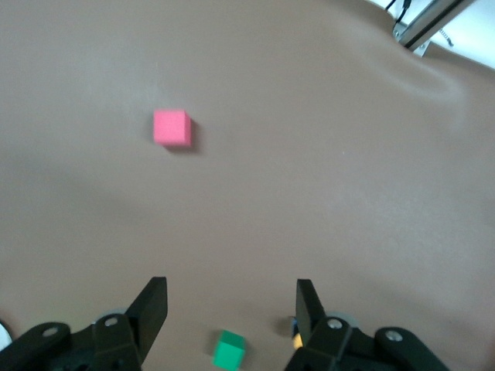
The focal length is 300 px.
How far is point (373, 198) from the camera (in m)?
0.626
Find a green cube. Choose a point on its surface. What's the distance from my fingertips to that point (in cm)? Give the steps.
Where the fingertips would meet: pixel (231, 302), depth: about 16.4 cm
Green cube: pixel (230, 348), depth: about 58.0 cm
Forward = object depth - fingertip depth = 58.0 - 16.4 = 41.6 cm
Right of the fingertips: about -2.7 cm
Down from the fingertips: about 24.8 cm
Straight-line distance = sqrt(forward^2 + right^2 + down^2) = sqrt(41.6^2 + (-2.7)^2 + 24.8^2) = 48.5 cm
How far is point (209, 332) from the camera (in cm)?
62.8
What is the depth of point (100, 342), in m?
0.099
